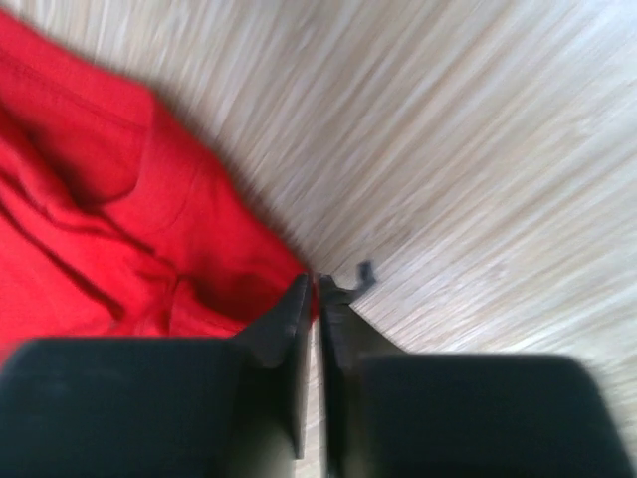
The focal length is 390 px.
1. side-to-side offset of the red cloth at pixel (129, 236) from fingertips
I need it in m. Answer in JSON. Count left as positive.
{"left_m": 0.077}
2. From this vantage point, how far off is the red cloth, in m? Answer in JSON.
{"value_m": 0.163}
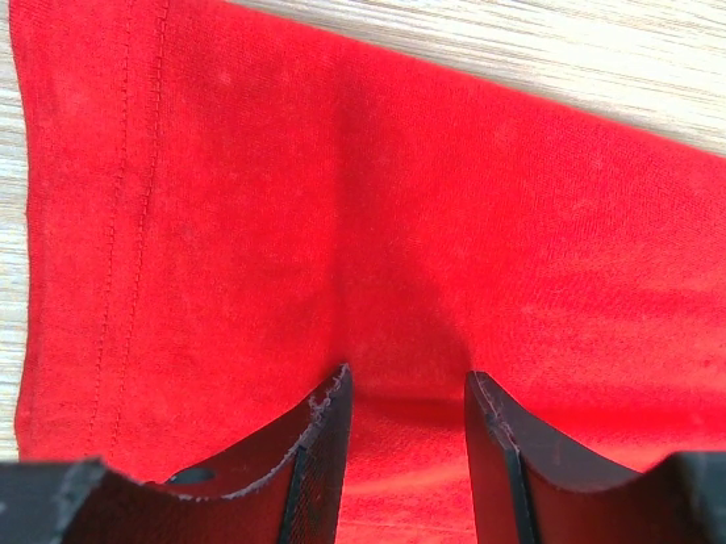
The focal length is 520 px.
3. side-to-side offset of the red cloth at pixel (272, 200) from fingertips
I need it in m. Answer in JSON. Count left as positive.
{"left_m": 0.034}
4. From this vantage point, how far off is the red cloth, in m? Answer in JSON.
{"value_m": 0.130}
